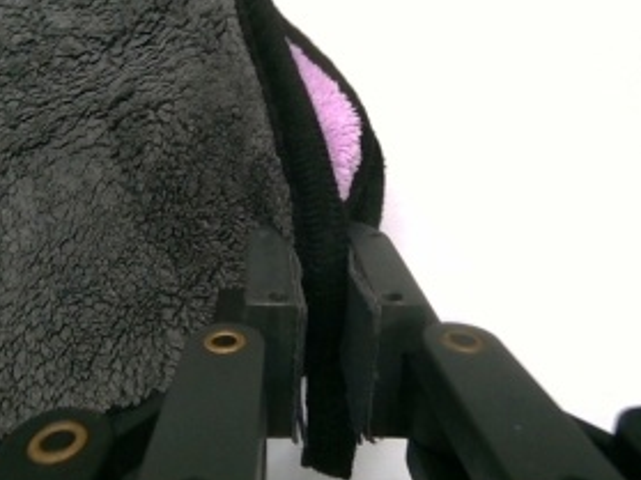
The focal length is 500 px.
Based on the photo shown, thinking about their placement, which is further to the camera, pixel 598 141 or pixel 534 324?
pixel 598 141

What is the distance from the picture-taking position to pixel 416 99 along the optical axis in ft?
0.618

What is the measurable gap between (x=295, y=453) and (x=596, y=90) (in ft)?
0.575

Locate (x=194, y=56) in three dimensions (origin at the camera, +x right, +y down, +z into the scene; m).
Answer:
(-0.030, -0.044, 0.116)

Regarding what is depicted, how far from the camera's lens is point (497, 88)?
197 millimetres

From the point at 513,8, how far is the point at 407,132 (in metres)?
0.087

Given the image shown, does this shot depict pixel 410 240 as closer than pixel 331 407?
No

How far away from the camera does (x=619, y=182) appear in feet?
0.605

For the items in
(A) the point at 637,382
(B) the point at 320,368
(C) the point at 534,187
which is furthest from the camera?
(C) the point at 534,187

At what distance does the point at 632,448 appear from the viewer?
0.197 ft

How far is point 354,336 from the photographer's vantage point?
0.269ft

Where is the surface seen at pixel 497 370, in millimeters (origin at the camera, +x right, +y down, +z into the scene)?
(22, 16, 66)

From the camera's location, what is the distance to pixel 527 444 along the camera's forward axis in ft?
0.178

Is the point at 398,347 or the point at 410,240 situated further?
the point at 410,240

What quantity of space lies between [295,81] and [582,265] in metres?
0.117

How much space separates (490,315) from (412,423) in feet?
0.282

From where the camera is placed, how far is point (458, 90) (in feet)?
0.634

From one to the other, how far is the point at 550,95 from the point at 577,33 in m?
0.040

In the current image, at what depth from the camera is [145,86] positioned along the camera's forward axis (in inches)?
4.64

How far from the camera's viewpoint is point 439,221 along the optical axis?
16.6 cm

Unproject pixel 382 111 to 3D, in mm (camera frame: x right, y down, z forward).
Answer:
(22, -47, 183)

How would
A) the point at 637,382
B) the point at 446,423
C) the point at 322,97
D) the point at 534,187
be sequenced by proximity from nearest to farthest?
1. the point at 446,423
2. the point at 322,97
3. the point at 637,382
4. the point at 534,187

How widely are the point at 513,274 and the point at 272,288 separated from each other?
107 mm
